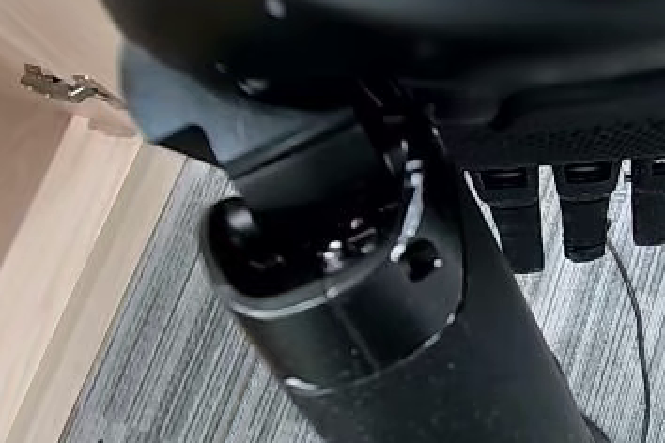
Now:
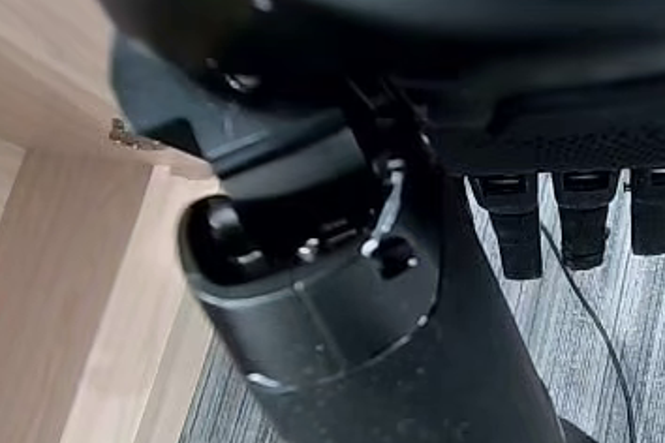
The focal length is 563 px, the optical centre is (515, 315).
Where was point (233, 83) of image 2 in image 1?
on the gripper
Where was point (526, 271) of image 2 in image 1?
on the gripper
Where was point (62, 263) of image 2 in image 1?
out of view
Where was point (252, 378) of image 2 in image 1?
on the gripper
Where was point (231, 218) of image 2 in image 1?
on the gripper
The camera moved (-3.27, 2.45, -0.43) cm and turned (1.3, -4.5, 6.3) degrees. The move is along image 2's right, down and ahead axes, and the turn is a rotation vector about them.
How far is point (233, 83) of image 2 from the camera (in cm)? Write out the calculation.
Match in image 1: it moves with the camera, so can't triangulate
Estimated depth ≈ 6.0 cm
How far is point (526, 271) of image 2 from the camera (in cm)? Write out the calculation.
Match in image 1: it moves with the camera, so can't triangulate
Estimated depth ≈ 14.8 cm
